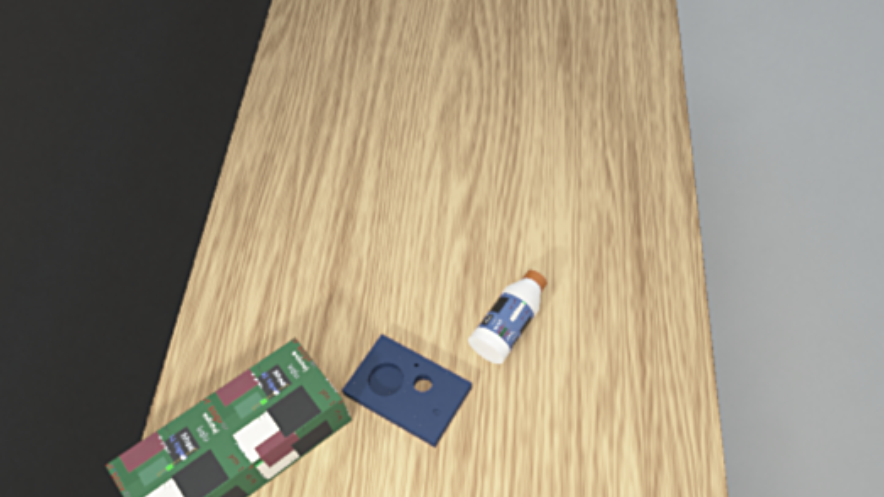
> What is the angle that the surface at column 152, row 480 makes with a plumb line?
90 degrees
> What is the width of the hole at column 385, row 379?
4 cm
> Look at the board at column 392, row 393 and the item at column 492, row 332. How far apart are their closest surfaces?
4 cm
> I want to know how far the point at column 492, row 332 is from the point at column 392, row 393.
14 cm
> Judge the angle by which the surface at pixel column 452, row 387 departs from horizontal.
0 degrees
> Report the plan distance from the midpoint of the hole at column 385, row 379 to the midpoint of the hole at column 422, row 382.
4 cm
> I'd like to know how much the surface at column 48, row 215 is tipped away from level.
90 degrees
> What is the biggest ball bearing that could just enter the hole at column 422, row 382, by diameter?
2 cm
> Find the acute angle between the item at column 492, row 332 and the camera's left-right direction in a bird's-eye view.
55 degrees
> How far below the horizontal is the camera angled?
58 degrees
